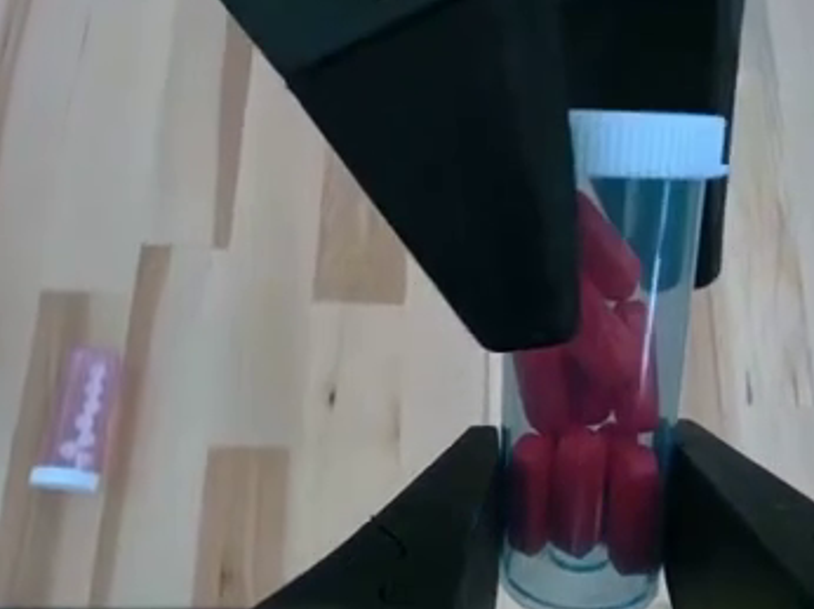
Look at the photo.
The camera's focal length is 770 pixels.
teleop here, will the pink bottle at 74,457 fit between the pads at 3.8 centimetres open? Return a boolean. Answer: True
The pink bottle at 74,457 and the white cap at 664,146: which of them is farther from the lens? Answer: The pink bottle.
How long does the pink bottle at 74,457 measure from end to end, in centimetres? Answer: 6.8 centimetres.
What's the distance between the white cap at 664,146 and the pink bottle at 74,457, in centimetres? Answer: 33.7 centimetres.
